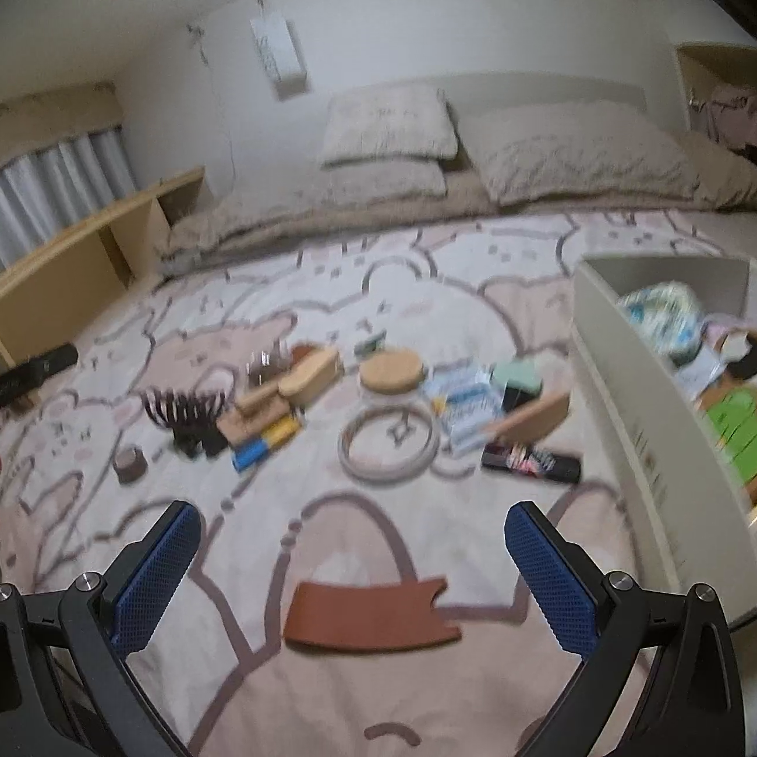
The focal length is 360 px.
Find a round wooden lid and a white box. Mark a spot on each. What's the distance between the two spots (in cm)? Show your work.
Round wooden lid: at (392, 371), depth ≈ 36.2 cm
White box: at (664, 435), depth ≈ 14.6 cm
Offset in the image plane ≈ 14.5 cm
Depth offset = 36.2 - 14.6 = 21.6 cm
Total distance = √(offset in the image plane² + depth offset²) = √(14.5² + 21.6²) = 26.0 cm
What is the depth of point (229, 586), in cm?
24.1
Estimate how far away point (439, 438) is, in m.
0.300
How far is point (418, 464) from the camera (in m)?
0.285
